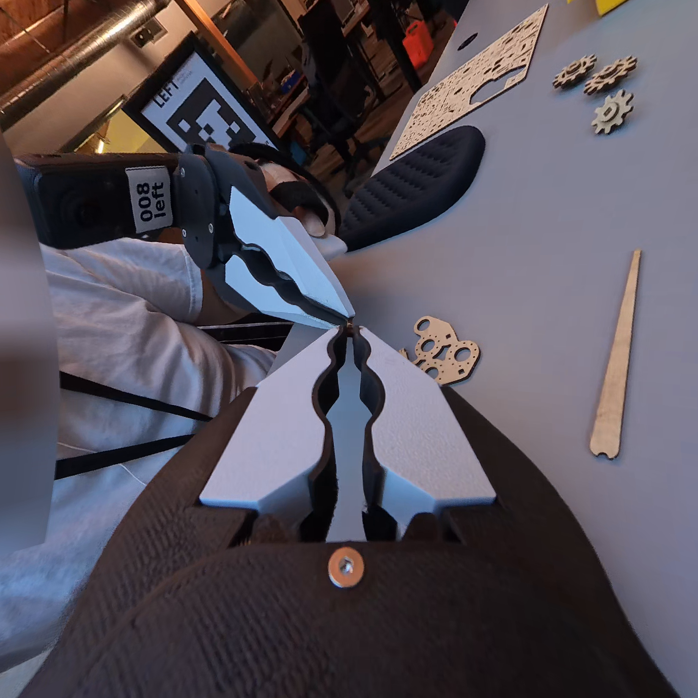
From this vantage point, how far off is the point at column 605, row 270? Measure in meters. 0.156 m
Which is closer to the camera if you compare the point at column 341, row 322 and the point at column 126, row 250? the point at column 341, row 322
If I'm looking through this camera, how far away is the point at column 124, row 106? Measure in meters. 0.669 m
From the camera's viewpoint, is the point at column 40, row 145 closer in than the point at column 691, row 624? Write 1 for yes and 0 for no. 0
Distance of the point at column 664, row 143 from the lens? Measure in meters. 0.174 m
need distance the point at column 126, row 250 to the point at column 664, row 143
Measure in meters. 0.484 m
Based on this photo, what's the distance between the point at column 341, row 322 and the point at column 124, row 106? Measure in meters. 0.859 m
Estimate how far the point at column 40, row 145 lies from the point at column 605, row 270 in the physical scene. Measure in meters. 5.813 m
